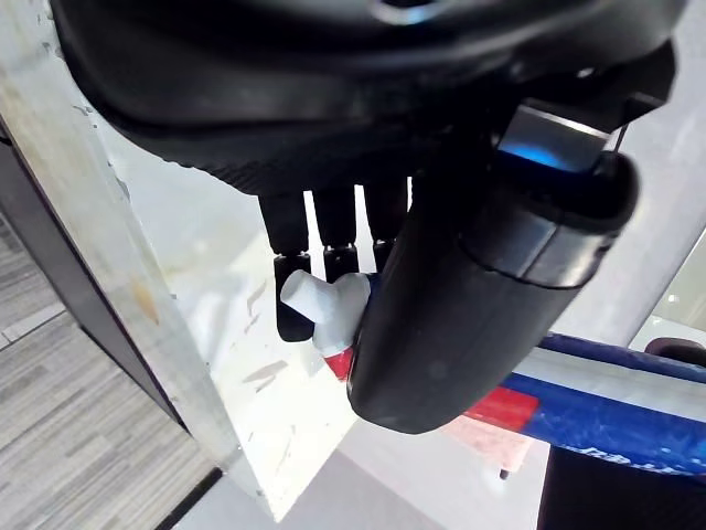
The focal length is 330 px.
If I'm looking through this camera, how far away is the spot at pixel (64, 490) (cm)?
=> roughly 85.6 centimeters
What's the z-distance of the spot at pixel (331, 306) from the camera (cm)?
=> roughly 9.1 centimeters
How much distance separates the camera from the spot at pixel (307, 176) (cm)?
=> roughly 8.2 centimeters
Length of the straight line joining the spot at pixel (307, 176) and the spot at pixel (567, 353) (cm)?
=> roughly 8.1 centimeters
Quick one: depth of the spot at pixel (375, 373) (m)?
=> roughly 0.075 meters
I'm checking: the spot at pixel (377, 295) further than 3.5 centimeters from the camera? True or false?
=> true
